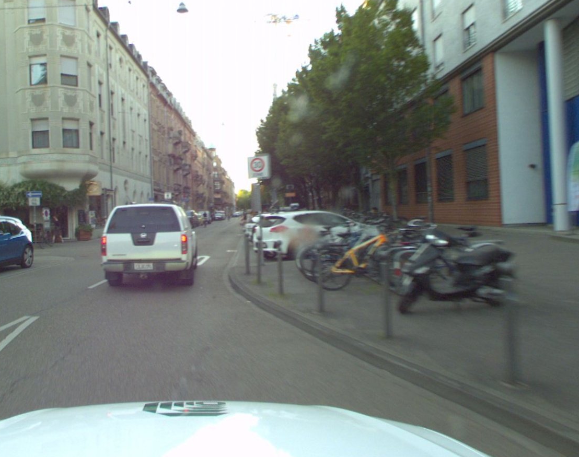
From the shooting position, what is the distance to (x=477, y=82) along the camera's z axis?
24.0 m

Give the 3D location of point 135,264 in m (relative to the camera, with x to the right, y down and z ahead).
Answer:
(-3.04, 0.69, 9.41)

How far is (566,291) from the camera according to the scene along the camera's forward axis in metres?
8.14

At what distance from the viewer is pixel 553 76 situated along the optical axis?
730 inches

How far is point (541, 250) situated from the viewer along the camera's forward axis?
45.5 feet

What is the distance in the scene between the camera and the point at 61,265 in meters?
14.7

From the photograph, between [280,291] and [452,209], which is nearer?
[280,291]

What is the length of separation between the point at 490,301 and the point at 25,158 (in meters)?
26.6

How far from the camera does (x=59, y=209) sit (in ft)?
90.7

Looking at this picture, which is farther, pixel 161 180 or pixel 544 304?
pixel 161 180

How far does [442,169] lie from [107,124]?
22419mm

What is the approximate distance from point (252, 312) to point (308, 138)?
2292cm

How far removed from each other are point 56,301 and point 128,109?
36.8m

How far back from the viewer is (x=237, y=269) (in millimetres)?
12861

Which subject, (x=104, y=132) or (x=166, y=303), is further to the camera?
(x=104, y=132)

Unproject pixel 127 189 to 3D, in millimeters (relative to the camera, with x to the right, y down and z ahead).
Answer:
(-13901, -3196, 40731)

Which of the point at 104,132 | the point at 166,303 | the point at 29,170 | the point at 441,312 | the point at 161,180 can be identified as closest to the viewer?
the point at 441,312

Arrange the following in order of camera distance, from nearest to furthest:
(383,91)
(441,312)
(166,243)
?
(441,312) < (166,243) < (383,91)

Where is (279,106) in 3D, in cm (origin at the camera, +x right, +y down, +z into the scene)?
(-141, -1091, 4626)

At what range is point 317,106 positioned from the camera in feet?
78.8

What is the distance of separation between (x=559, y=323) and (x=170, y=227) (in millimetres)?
6156

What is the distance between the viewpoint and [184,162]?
77574 mm

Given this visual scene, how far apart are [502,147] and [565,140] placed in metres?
3.62
